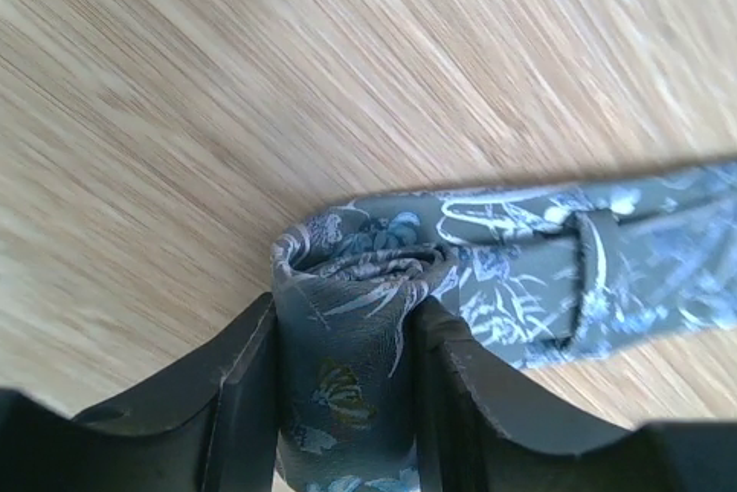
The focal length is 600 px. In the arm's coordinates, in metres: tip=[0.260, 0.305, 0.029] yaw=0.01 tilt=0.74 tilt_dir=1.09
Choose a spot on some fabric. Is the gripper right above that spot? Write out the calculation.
Fabric: pixel (560, 274)
Spot straight below the gripper: (346, 311)
Gap right in the picture ≈ 0.074 m
Gap up in the picture ≈ -0.001 m
Picture right, in the arm's axes = (cos(yaw), sin(yaw)) = (cos(0.01), sin(0.01)) = (1.000, 0.010)
Picture up, in the arm's axes = (-sin(yaw), cos(yaw)) = (-0.010, 1.000)
Move = gap right × picture right + gap up × picture up = 0.074 × (1.000, 0.010) + (-0.001) × (-0.010, 1.000) = (0.074, 0.000) m
New position = tip + move = (0.260, 0.305) + (0.074, 0.000) = (0.334, 0.305) m
Length of the move = √(0.074² + 0.000²) = 0.074 m
Lined up (within 0.02 m)? 0.074 ≥ 0.02, so no
